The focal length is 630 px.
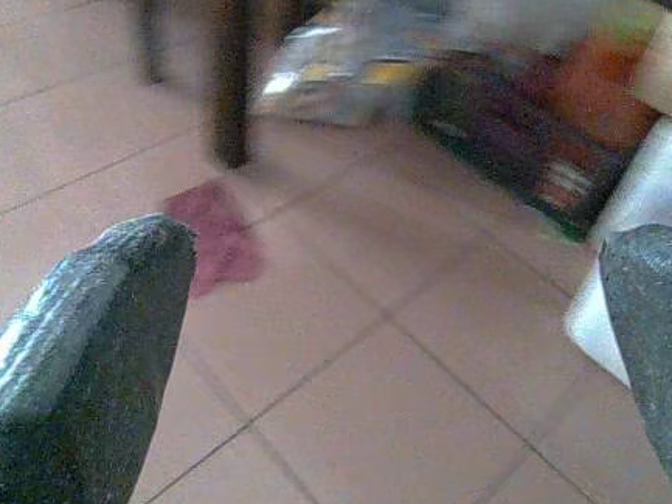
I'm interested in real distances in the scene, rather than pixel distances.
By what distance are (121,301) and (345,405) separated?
90.0 cm

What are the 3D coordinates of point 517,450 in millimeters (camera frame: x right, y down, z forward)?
(262, 285, 932)

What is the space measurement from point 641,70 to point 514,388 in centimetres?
55.0

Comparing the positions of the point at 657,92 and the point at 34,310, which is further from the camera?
the point at 657,92

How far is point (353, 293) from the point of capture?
1065 mm

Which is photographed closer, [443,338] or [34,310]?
[34,310]

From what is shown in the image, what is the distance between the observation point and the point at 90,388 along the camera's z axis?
6.9 cm

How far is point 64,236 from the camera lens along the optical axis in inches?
42.09

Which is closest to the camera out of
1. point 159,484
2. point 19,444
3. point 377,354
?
point 19,444

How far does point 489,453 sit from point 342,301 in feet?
1.053

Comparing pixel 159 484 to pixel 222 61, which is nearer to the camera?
pixel 159 484

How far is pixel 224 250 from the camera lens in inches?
42.84

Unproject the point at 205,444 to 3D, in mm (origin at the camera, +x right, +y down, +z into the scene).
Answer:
(-179, 263, 892)

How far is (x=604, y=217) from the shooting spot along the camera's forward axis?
1168 mm

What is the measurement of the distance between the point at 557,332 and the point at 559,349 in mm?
34

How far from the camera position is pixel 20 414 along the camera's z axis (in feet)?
0.198

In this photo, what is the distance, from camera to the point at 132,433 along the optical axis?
0.082 metres

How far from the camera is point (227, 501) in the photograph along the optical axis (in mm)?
850

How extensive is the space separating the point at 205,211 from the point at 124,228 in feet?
3.516

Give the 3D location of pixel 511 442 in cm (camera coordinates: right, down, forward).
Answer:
(25.6, 27.6, 93.9)

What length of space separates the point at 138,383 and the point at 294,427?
86.8 centimetres

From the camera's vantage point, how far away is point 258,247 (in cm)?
110.1

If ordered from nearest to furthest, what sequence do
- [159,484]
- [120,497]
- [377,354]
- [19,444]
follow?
[19,444]
[120,497]
[159,484]
[377,354]
